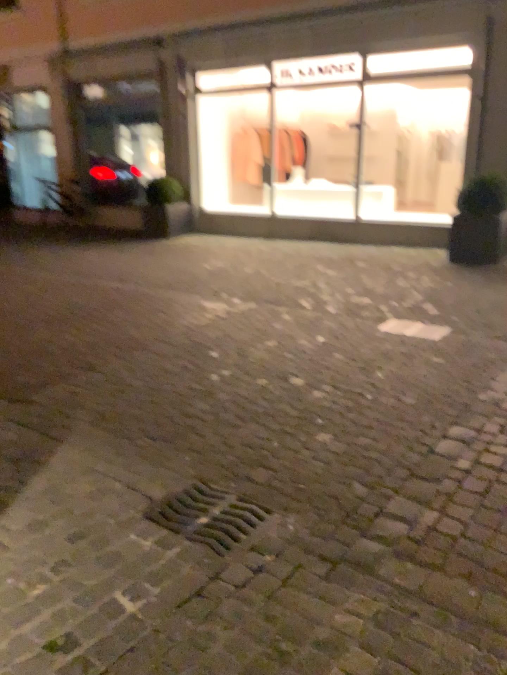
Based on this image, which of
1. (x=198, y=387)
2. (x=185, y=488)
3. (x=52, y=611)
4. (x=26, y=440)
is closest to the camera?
(x=52, y=611)

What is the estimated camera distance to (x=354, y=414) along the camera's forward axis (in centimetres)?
312

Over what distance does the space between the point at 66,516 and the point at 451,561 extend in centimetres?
150

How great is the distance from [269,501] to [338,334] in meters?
2.15

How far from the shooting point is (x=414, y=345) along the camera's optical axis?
4.12 m

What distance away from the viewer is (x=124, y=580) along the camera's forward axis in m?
1.96

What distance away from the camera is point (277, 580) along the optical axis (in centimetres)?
196

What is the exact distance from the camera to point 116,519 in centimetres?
230

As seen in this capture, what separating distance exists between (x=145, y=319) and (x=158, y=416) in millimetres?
1864

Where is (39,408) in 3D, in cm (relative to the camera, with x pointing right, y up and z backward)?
(-125, -46, -333)

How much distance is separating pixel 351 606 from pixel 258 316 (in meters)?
3.23

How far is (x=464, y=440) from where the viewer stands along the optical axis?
2801 millimetres

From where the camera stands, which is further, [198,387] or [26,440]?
[198,387]

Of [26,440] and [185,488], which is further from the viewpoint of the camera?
[26,440]

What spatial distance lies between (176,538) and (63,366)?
2.08 meters

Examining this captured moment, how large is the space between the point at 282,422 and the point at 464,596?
1362 millimetres

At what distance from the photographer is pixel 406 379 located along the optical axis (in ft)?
11.6

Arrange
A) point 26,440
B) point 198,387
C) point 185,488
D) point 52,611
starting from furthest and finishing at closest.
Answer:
point 198,387, point 26,440, point 185,488, point 52,611

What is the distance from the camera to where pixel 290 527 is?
88.4 inches

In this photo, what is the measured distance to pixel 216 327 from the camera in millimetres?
4648

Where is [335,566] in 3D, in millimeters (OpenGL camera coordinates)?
(296, -846, -2020)

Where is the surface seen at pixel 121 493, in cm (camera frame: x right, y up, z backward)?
(-58, -72, -249)
